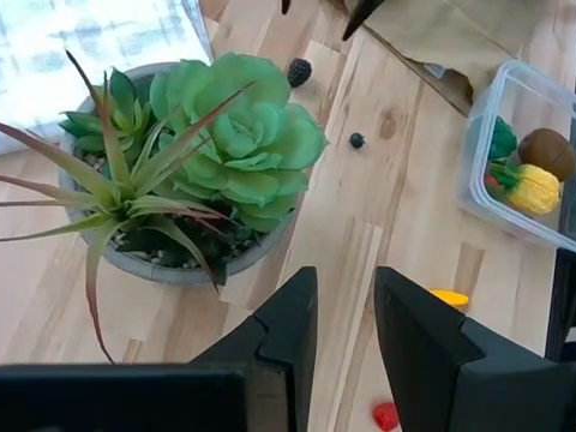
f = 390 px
Q1. Could you tell me whether the brown ball would fit into a gap 0.1 m wide?
A: No B: Yes
A1. B: Yes

Q2. closer to camera: the red berry seen at (384, 412) or the potted succulent seen at (159, 137)?
A: the potted succulent B: the red berry
A2. A: the potted succulent

Q3. Depth reading at the brown ball?
A: 0.43 m B: 0.86 m
A3. A: 0.43 m

